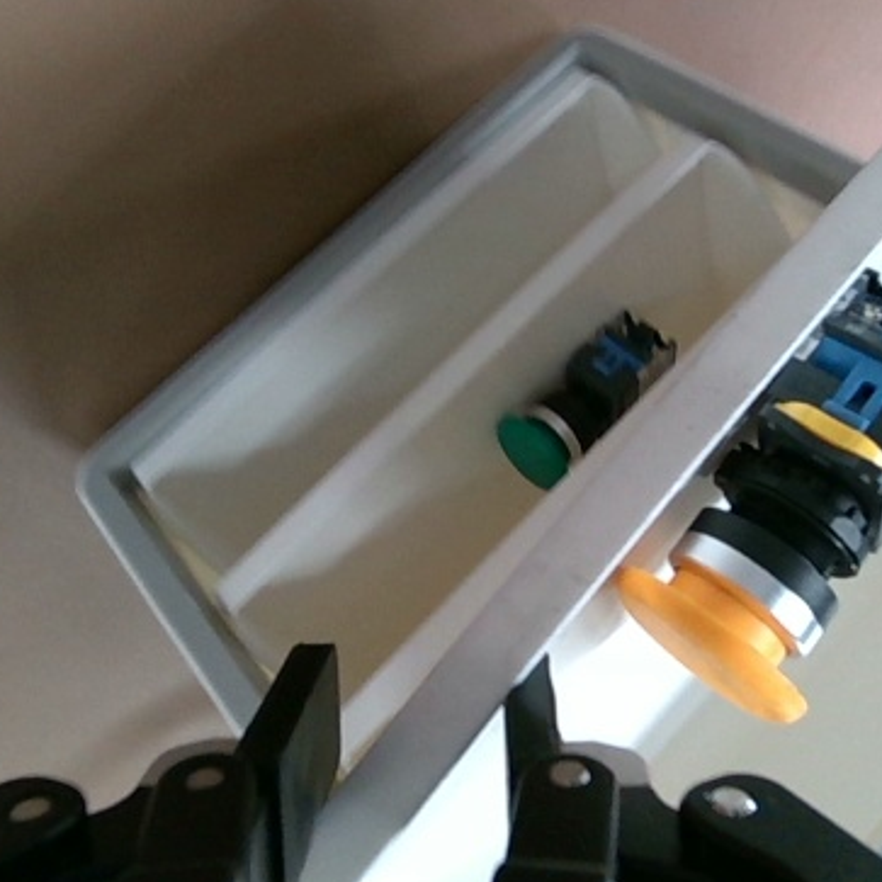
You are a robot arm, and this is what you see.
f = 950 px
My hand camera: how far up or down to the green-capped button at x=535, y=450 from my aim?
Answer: up by 0.4 centimetres
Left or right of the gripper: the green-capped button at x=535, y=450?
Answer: right
